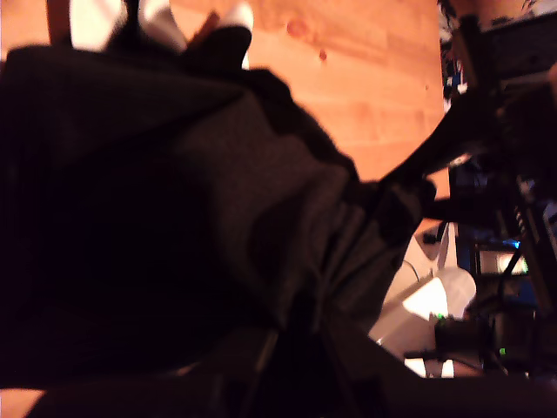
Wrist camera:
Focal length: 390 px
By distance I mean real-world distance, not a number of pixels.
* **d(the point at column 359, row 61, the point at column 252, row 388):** 42.2 cm
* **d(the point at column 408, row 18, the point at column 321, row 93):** 24.6 cm
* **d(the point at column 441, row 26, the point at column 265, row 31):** 41.7 cm
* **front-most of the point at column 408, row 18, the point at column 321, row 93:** The point at column 321, row 93
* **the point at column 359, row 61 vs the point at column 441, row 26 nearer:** The point at column 359, row 61
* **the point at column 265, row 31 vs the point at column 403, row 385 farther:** The point at column 265, row 31
